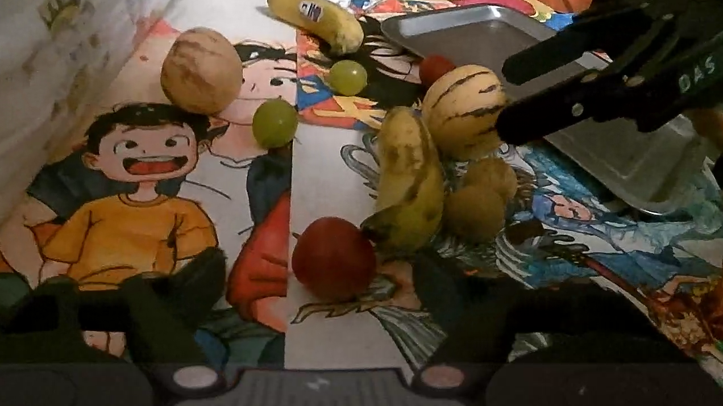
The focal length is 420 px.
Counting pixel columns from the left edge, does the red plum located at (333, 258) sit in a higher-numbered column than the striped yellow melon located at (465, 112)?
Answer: No.
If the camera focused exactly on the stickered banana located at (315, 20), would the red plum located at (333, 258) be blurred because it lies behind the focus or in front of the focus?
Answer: In front of the focus.
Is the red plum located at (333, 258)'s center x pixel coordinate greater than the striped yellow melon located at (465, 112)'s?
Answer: No.
